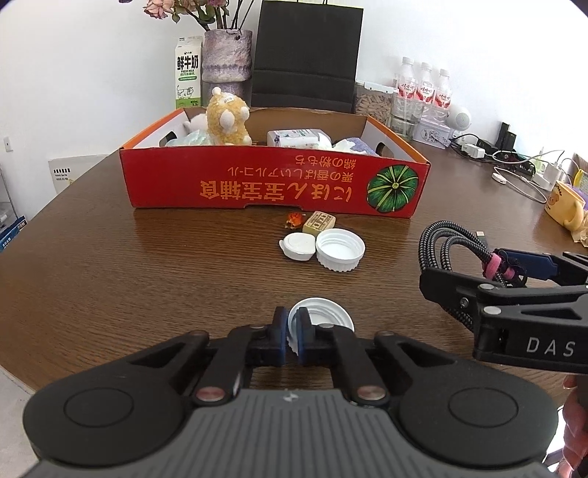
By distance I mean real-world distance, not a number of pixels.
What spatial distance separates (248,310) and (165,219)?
146 mm

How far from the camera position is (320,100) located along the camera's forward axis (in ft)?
2.04

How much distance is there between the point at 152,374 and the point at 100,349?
0.420 feet

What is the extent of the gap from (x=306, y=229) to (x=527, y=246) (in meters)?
0.33

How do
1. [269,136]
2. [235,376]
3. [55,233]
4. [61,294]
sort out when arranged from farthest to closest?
[269,136] > [55,233] > [61,294] > [235,376]

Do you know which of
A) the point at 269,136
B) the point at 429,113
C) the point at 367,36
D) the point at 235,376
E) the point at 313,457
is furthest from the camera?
the point at 429,113

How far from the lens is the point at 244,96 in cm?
67.4

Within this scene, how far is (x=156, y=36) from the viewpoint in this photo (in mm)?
590

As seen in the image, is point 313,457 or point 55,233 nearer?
point 313,457

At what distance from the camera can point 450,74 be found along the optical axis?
2.009 ft

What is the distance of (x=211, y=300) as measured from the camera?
0.19 metres

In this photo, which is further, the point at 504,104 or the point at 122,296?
the point at 504,104

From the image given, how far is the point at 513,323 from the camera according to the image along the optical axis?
0.07 metres

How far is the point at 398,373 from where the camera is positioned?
7.0 cm

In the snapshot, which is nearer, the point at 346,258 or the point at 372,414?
the point at 372,414

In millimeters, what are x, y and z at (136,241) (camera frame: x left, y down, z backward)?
(148, -4, -234)

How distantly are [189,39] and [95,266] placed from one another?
684mm

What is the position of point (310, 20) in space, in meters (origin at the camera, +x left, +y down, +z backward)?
(-0.046, -0.549, -0.503)

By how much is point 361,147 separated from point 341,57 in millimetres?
402

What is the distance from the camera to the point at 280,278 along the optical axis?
214mm

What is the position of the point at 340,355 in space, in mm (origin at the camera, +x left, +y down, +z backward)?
(-15, 34, -81)

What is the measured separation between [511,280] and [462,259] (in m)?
0.10

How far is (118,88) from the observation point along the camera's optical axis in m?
0.69
